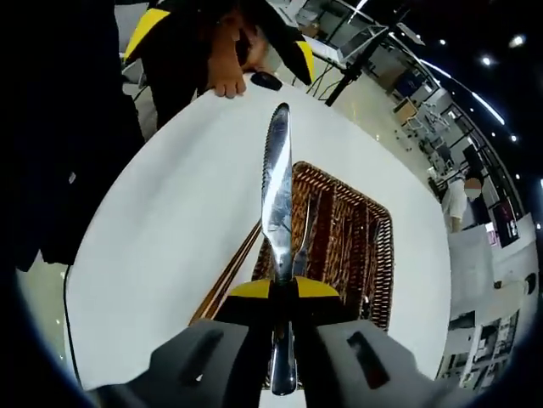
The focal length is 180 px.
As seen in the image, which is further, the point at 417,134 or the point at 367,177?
the point at 417,134

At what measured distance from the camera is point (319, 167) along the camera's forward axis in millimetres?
425

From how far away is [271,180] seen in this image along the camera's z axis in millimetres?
111

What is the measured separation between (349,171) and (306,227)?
0.765 ft

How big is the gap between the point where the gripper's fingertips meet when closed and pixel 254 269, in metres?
0.18

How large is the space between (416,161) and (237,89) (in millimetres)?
3615

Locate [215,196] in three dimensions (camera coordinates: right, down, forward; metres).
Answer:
(-0.115, -0.004, 0.300)

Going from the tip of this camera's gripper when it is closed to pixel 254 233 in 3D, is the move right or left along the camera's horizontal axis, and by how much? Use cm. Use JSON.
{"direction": "left", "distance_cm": 5.9}

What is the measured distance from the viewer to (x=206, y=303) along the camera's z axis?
0.24 m

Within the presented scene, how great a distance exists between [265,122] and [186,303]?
1.322 ft

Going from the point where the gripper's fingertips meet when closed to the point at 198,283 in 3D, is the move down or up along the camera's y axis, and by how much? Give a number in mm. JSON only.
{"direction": "down", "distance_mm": 82}

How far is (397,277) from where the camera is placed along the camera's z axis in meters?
0.47

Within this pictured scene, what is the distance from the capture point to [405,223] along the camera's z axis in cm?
56.4

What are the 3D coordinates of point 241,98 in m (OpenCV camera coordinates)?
(-0.097, -0.249, 0.384)

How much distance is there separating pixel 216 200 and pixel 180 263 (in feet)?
0.41

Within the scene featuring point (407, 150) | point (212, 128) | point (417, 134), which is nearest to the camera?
point (212, 128)

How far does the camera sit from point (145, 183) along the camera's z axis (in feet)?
0.81

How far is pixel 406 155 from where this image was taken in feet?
8.41

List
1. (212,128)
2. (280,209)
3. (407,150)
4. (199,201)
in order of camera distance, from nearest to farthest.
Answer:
(280,209), (199,201), (212,128), (407,150)

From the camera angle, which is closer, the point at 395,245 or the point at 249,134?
the point at 249,134

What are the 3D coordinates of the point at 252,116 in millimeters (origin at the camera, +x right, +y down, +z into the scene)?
(-65, -190, 380)

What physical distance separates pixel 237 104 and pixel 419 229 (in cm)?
84.4

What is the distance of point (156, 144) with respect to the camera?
0.27m

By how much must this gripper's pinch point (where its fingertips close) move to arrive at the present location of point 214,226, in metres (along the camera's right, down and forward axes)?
(-0.123, -0.009, 0.159)

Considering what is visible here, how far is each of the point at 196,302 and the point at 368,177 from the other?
0.55 meters

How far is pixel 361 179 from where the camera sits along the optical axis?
1.609ft

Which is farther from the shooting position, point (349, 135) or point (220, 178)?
point (349, 135)
